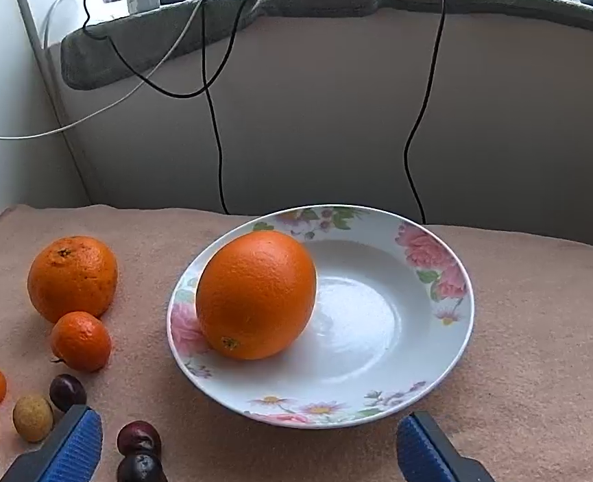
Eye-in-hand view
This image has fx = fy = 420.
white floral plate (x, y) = (422,306)
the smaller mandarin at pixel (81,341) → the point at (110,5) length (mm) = 526
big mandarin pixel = (73,277)
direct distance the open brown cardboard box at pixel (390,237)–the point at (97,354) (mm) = not in the image
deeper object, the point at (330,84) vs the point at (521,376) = point at (330,84)
